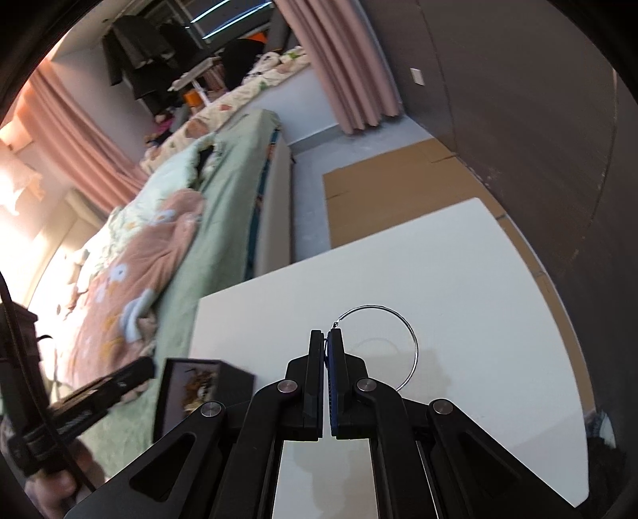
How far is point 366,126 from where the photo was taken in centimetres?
143.4

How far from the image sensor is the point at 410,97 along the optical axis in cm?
106.9

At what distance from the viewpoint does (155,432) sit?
18.9cm

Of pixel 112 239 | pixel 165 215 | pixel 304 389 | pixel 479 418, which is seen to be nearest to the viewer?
pixel 304 389

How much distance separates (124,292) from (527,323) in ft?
2.196

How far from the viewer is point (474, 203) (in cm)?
24.6

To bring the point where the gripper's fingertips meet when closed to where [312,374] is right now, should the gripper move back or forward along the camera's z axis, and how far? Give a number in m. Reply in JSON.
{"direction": "back", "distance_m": 0.041}

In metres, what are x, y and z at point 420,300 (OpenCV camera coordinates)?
(0.094, 0.024, 0.222)

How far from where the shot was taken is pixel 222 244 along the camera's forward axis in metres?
0.505

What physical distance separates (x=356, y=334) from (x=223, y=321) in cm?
19.5

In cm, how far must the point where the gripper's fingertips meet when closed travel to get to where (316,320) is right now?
13.3

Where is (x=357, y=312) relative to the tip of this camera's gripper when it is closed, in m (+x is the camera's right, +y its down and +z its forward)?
(0.034, 0.002, 0.117)

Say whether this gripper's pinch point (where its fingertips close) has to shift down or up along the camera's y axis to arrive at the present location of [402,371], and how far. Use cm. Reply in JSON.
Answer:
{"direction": "down", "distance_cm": 4.7}

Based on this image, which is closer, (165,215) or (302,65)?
(165,215)

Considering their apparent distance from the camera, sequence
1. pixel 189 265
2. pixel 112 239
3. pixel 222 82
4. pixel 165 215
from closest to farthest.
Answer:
1. pixel 189 265
2. pixel 165 215
3. pixel 112 239
4. pixel 222 82

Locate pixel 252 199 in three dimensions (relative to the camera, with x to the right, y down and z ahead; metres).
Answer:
(-0.217, -0.234, 0.721)

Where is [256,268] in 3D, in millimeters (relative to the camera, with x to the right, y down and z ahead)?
(-171, -18, 629)

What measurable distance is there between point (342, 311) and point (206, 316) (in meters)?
0.220

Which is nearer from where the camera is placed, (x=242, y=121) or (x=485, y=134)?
(x=485, y=134)

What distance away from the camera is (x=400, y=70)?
95.4cm

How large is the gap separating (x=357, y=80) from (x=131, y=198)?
1891mm

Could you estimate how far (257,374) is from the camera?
25.3 cm

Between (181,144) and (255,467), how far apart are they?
191.7cm

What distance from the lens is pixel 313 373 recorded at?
88 mm

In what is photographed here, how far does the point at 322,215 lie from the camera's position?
108.0cm

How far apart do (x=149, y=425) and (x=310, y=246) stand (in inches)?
33.50

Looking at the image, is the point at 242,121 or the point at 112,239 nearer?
the point at 112,239
